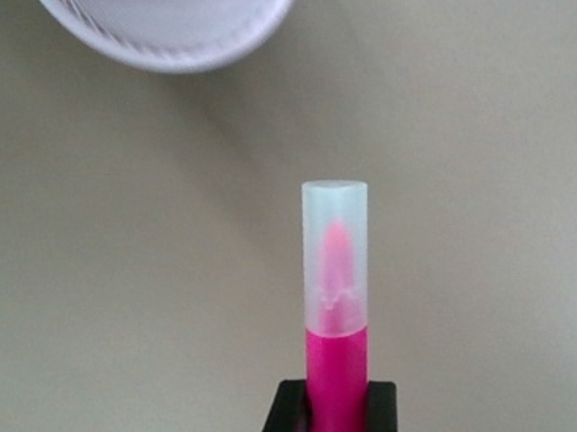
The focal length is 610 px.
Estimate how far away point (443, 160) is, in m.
0.361
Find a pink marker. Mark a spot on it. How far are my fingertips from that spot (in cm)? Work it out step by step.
Where the fingertips would meet: at (335, 417), depth ≈ 16.4 cm
Pink marker: at (331, 204), depth ≈ 14.6 cm
Ahead = object depth − fingertip depth = 14.6 − 16.4 = -1.8 cm
Right of the fingertips ≈ 0.0 cm
Down from the fingertips ≈ -5.8 cm
Total distance = √(ahead² + right² + down²) = √((-1.8)² + 0.0² + (-5.8)²) = 6.1 cm
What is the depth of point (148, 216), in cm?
36.0
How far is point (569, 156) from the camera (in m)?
0.369
